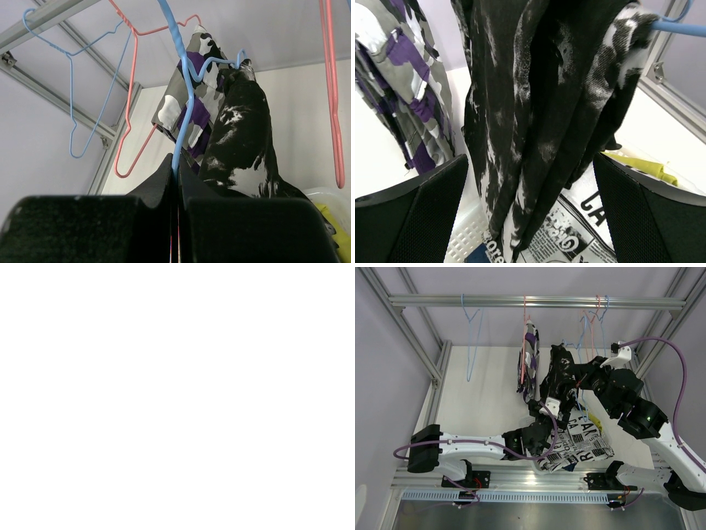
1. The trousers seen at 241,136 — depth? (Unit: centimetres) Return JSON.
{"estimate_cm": 23.6}
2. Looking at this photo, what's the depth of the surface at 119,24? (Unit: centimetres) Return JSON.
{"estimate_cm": 71.4}
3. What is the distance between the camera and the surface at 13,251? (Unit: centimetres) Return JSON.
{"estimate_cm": 3.0}
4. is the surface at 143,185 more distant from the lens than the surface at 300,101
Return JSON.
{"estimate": false}
